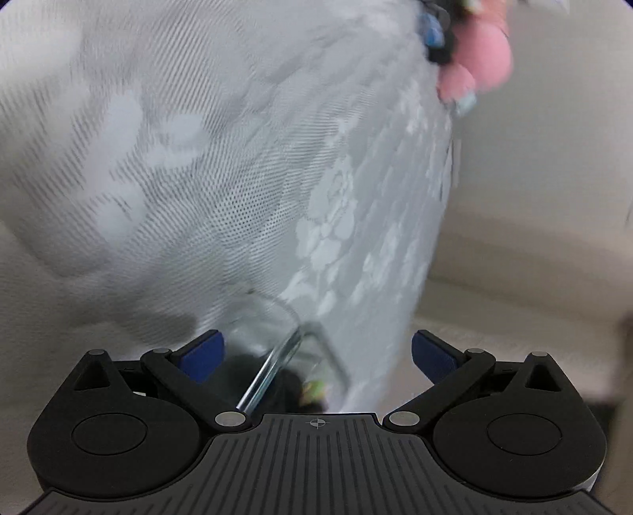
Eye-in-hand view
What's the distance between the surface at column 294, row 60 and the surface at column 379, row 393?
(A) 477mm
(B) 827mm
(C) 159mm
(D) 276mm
(B) 827mm

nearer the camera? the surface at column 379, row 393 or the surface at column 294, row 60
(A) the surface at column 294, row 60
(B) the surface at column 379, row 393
(A) the surface at column 294, row 60

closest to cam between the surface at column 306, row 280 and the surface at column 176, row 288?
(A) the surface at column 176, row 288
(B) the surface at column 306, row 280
(A) the surface at column 176, row 288

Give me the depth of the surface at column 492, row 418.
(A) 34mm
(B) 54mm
(B) 54mm

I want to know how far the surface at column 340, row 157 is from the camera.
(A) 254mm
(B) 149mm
(A) 254mm

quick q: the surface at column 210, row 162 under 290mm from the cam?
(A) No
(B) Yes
(B) Yes

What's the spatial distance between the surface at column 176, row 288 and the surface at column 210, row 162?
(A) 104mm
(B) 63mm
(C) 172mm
(B) 63mm

